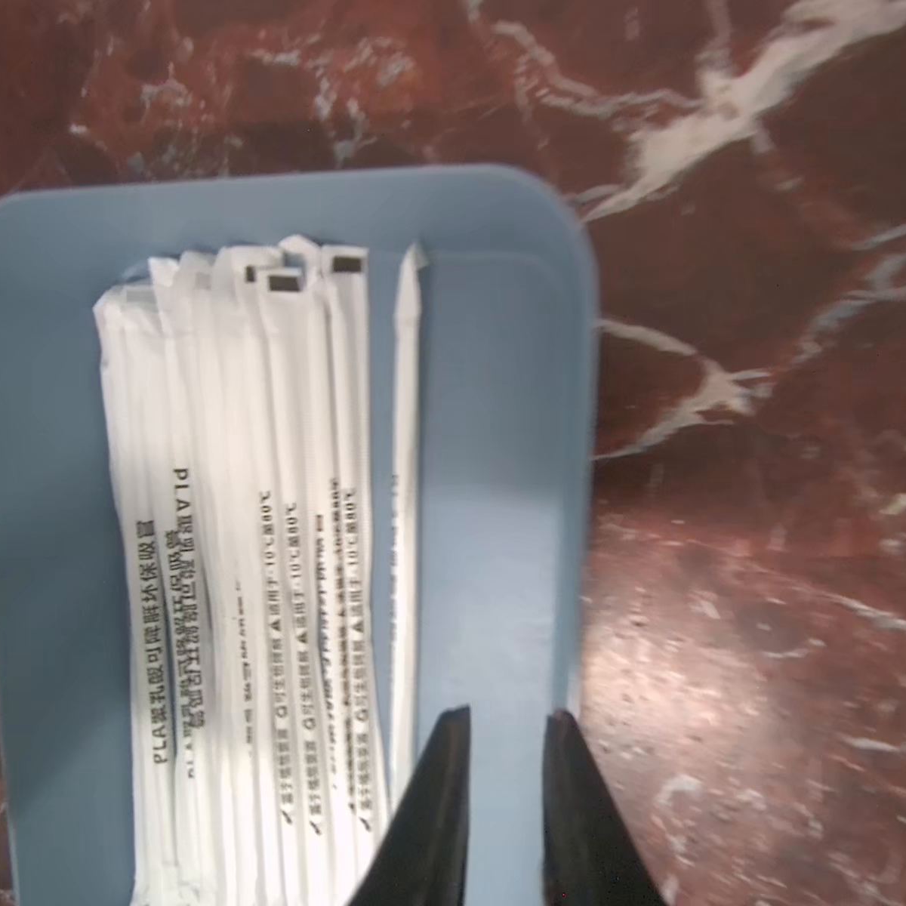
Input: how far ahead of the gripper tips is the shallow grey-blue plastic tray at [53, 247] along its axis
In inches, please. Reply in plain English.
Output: The fingertips would draw level with the shallow grey-blue plastic tray at [53, 247] after a forward move of 4.6 in.
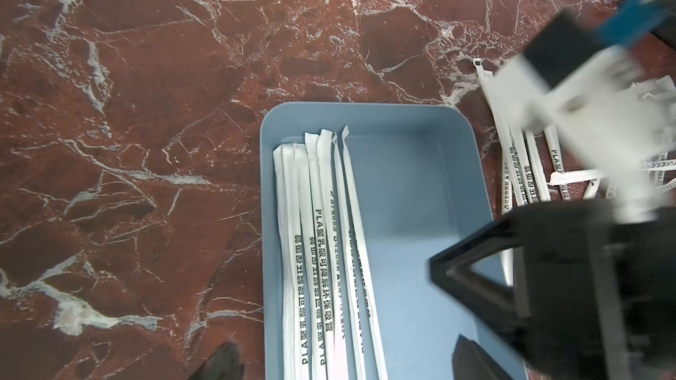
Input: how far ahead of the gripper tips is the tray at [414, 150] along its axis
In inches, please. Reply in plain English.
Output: The fingertips would draw level with the tray at [414, 150] after a forward move of 8.2 in.
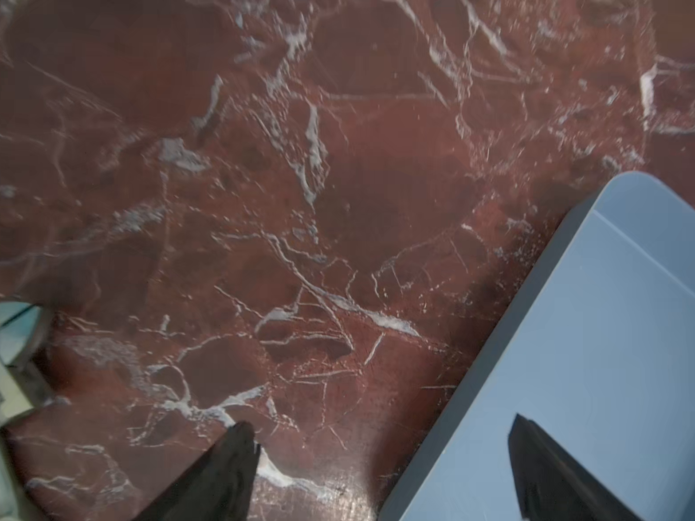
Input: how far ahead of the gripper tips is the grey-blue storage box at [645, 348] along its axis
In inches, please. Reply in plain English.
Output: The fingertips would draw level with the grey-blue storage box at [645, 348] after a forward move of 3.7 in.
